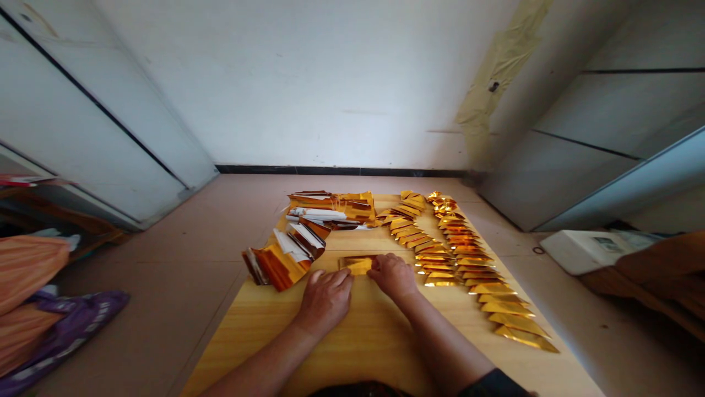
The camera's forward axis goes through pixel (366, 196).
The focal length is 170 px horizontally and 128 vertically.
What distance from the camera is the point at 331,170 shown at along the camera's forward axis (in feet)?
5.597

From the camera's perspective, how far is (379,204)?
607 mm

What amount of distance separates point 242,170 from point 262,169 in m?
0.226

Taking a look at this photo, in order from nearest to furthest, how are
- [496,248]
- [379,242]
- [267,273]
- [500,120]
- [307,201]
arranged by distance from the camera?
[267,273] → [379,242] → [307,201] → [496,248] → [500,120]

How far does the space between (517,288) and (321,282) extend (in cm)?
42.1

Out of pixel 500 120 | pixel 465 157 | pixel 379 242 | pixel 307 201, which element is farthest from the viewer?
pixel 465 157

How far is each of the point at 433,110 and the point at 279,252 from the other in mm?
1579

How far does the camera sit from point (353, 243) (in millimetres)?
464

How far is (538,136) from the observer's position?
1.040 m

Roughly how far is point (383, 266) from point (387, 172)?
159.1 cm

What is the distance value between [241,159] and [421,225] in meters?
1.685

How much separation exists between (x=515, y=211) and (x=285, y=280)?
1522 millimetres

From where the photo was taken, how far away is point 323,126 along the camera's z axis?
1372mm

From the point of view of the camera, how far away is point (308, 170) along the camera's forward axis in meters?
1.674

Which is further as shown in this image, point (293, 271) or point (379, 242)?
point (379, 242)

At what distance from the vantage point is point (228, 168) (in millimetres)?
1624

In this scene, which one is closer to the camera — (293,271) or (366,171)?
(293,271)

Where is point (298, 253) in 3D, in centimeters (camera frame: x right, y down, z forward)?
(-14.4, 16.1, 36.8)

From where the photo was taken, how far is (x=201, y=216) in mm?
1279

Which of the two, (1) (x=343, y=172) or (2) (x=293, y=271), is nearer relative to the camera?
(2) (x=293, y=271)

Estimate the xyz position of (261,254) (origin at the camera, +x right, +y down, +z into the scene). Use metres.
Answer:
(-0.231, 0.171, 0.384)

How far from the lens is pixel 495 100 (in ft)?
3.888

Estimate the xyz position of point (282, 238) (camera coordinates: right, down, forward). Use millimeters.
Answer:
(-193, 131, 402)
